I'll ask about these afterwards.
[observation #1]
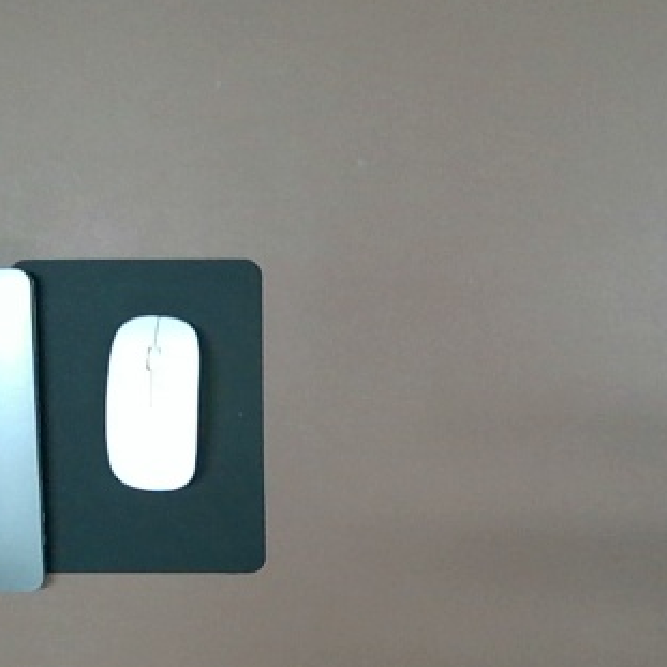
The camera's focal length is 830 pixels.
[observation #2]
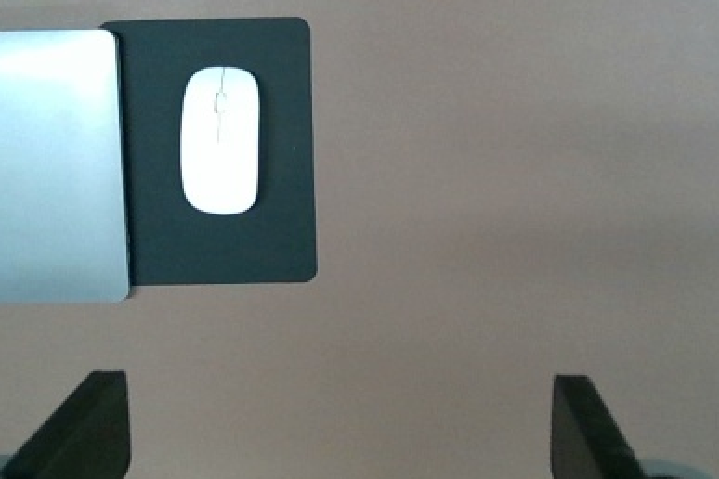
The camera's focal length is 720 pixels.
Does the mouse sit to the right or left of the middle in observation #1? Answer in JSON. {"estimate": "left"}
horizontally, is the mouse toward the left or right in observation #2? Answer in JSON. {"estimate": "left"}
